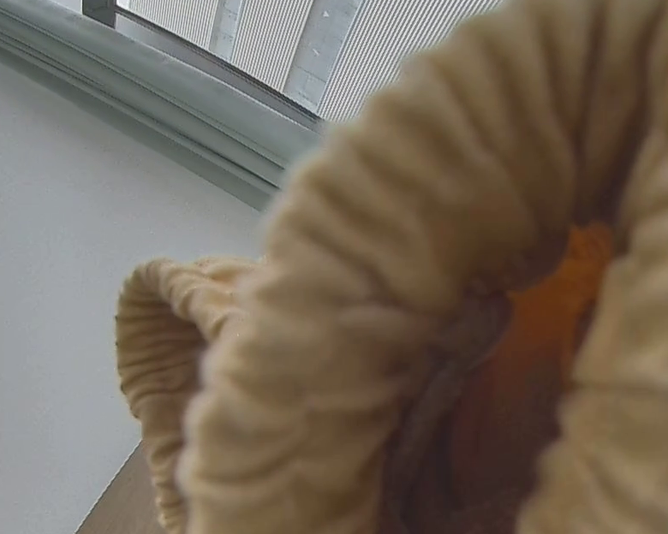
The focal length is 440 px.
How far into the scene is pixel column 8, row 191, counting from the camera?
1.253 metres
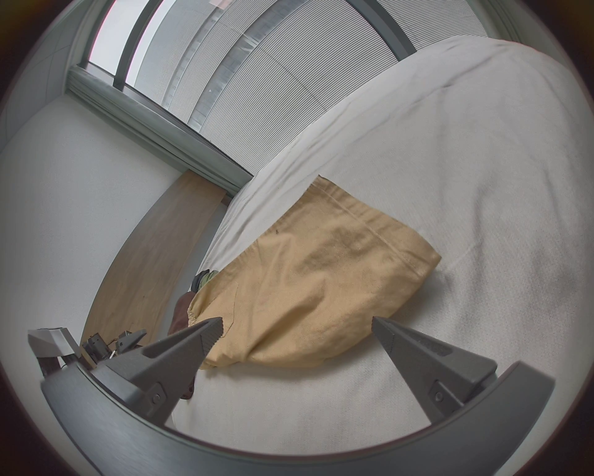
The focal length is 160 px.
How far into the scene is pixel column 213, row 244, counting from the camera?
0.877 metres
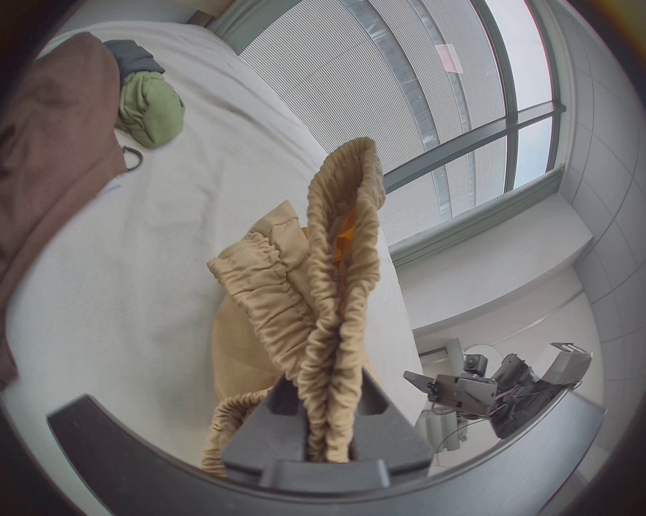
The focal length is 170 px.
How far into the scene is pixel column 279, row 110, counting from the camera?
0.586 metres
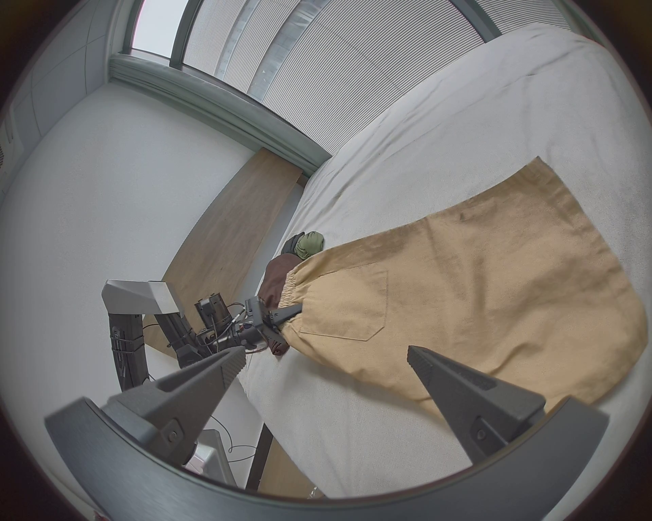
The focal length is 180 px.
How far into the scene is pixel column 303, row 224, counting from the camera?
0.815 metres
